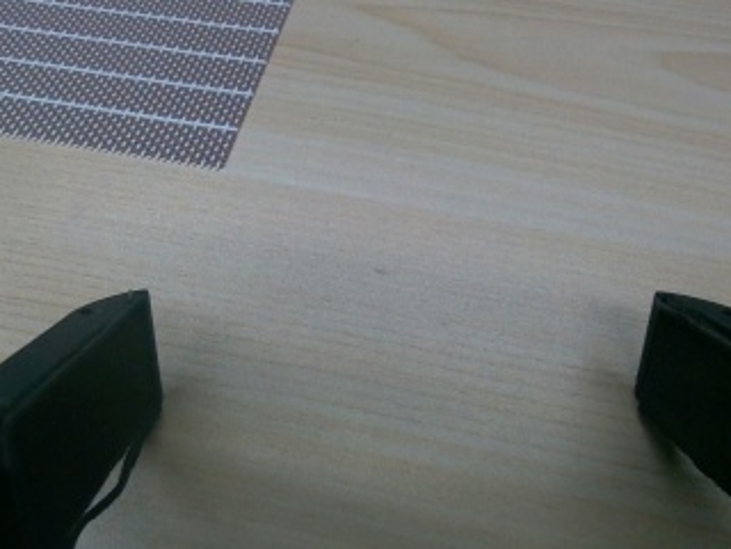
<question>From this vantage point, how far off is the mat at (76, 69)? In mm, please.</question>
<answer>135</answer>
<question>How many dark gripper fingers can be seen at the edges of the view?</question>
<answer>There are two dark gripper fingers.</answer>
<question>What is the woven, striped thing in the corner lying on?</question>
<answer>The light wooden-looking surface</answer>
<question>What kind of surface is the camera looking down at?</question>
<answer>It is a pale surface with a wood-grain look.</answer>
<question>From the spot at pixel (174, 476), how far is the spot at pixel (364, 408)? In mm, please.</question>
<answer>37</answer>
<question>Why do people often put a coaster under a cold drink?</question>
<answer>It catches the moisture that drips off the glass, so the table isn't left with a ring.</answer>
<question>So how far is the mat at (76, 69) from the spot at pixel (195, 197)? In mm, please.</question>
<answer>59</answer>
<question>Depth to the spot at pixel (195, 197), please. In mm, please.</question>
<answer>117</answer>
